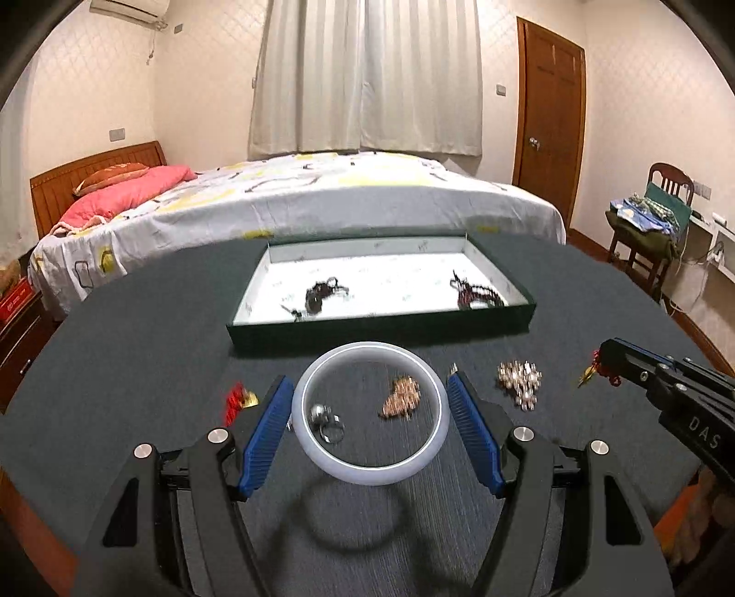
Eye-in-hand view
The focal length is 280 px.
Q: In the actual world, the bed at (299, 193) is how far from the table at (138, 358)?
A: The estimated distance from the table at (138, 358) to the bed at (299, 193) is 50.6 centimetres.
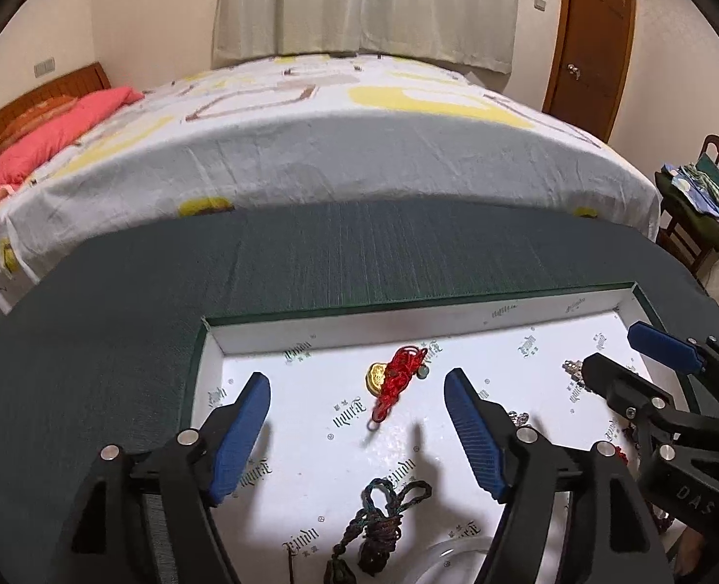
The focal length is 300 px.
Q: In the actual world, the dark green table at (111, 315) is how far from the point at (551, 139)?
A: The estimated distance from the point at (551, 139) to the dark green table at (111, 315) is 55.7 centimetres.
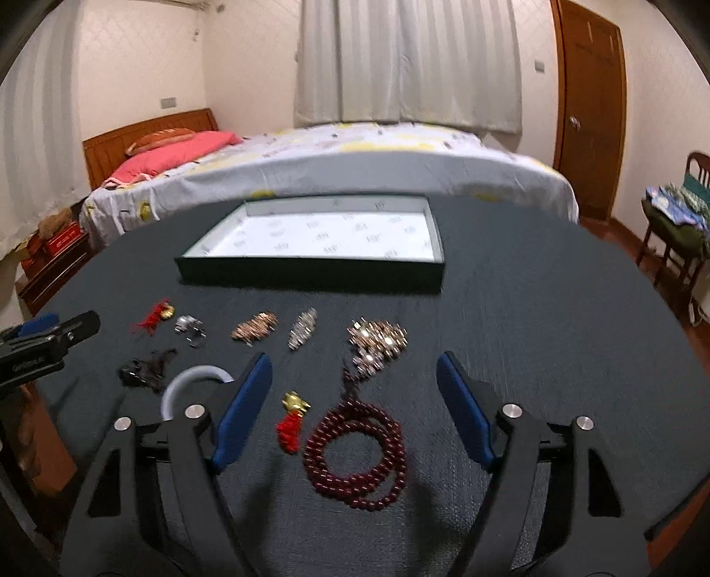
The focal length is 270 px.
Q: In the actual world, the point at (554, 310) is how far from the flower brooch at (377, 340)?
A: The estimated distance from the flower brooch at (377, 340) to the point at (554, 310) is 19.7 centimetres.
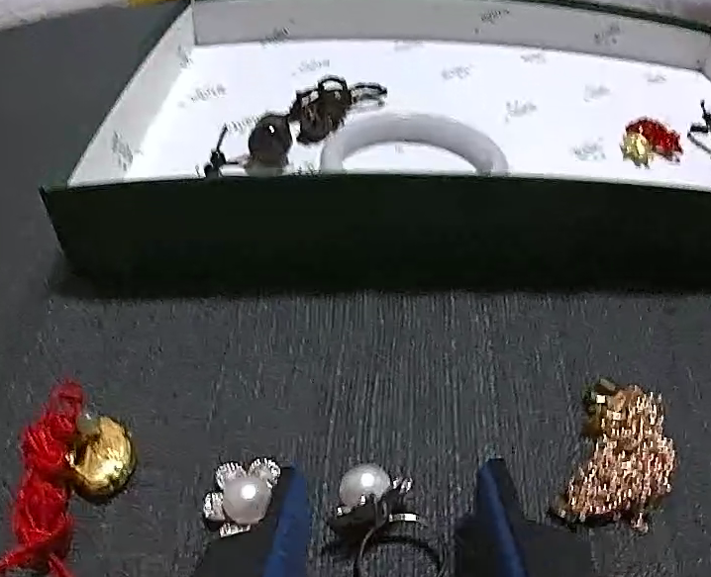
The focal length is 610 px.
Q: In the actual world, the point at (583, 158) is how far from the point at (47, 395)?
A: The estimated distance from the point at (47, 395) to the point at (583, 158) is 22.2 centimetres.
